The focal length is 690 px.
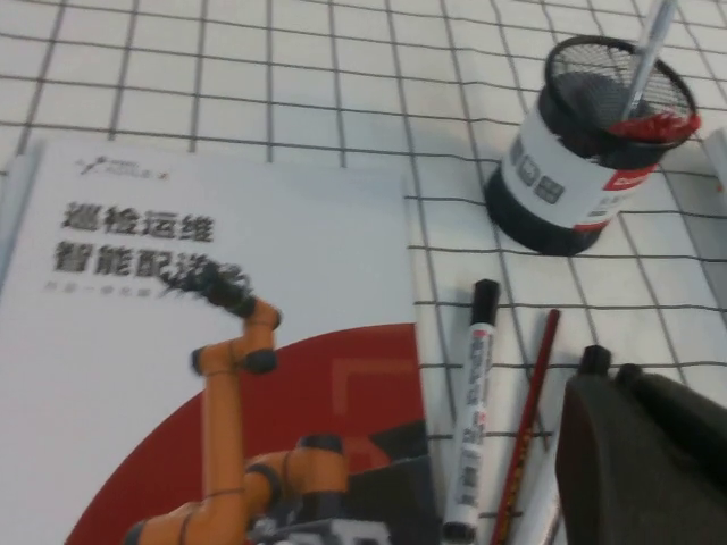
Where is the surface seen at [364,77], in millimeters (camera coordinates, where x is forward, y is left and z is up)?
(503, -6, 149)

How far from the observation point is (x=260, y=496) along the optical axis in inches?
12.31

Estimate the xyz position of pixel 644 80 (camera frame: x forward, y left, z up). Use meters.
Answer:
(0.395, -0.164, 0.115)

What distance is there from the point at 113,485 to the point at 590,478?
0.255 meters

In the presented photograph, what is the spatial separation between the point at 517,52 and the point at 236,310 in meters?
0.339

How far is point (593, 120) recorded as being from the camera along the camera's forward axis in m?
0.362

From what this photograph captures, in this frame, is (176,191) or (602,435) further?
(176,191)

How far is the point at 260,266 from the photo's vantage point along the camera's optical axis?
0.385 m

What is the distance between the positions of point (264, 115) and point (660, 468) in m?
0.415

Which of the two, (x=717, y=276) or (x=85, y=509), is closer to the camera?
(x=85, y=509)

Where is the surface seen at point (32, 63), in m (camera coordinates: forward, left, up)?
(0.449, 0.209, 0.142)

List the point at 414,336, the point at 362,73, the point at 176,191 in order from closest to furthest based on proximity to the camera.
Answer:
the point at 414,336
the point at 176,191
the point at 362,73

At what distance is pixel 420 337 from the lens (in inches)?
15.04

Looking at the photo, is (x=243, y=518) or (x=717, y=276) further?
(x=717, y=276)

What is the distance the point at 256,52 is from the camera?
49.7 centimetres

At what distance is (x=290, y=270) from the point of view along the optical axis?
1.270 ft

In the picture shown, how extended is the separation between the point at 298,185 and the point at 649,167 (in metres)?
0.202

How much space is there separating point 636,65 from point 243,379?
28.3cm

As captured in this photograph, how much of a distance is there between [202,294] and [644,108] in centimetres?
26.6

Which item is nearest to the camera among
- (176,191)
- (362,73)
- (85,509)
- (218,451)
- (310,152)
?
(85,509)

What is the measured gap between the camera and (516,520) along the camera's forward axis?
0.333 meters

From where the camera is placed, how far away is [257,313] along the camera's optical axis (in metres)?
0.366

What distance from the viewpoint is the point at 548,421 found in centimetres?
36.8
